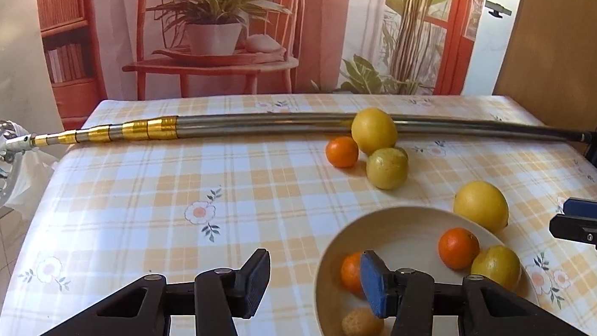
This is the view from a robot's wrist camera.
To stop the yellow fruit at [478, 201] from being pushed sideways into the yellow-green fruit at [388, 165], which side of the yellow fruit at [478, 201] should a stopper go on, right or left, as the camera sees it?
left

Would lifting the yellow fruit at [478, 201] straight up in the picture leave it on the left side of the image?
no

